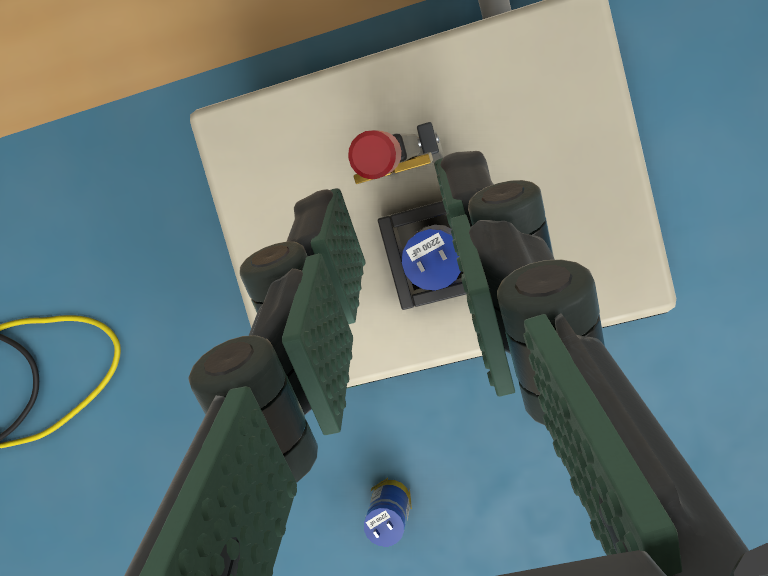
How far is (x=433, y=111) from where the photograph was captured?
0.306 m

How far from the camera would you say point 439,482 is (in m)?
0.445

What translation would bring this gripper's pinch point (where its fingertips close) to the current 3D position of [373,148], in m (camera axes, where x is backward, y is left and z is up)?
(0.004, 0.006, 0.024)

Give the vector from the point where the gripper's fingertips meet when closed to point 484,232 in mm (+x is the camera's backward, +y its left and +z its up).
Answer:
(36, -16, 0)

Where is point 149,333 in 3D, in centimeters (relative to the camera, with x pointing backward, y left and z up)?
(-45.6, 15.9, -3.1)

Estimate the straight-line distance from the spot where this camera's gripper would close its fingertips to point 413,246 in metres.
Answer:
0.104

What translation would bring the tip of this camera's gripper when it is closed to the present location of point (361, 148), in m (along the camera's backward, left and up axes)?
(0.004, 0.009, 0.024)

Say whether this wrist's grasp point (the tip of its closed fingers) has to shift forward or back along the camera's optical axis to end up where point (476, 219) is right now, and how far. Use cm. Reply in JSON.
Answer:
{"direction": "back", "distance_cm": 2.6}

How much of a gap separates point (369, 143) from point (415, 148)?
67 mm

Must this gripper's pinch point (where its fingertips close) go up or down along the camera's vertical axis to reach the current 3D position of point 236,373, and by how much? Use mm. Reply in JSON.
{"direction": "down", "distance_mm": 25}

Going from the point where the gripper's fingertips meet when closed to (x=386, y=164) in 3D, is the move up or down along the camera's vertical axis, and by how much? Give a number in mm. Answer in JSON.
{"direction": "up", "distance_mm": 20}

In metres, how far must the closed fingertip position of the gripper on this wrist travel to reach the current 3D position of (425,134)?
0.094

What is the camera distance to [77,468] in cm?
47.7

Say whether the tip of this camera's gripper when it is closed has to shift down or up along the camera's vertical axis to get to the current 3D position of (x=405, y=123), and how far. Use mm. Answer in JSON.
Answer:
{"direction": "up", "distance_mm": 65}

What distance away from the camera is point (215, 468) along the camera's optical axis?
9.7 centimetres

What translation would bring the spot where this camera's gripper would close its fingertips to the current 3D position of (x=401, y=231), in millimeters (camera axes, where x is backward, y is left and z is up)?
(-145, -4, 16)

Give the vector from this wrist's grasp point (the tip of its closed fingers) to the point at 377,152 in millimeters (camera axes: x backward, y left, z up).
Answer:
(4, 5, 23)

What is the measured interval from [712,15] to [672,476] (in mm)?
388

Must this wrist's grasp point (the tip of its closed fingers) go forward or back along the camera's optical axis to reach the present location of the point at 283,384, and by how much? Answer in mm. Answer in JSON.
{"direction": "back", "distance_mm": 50}
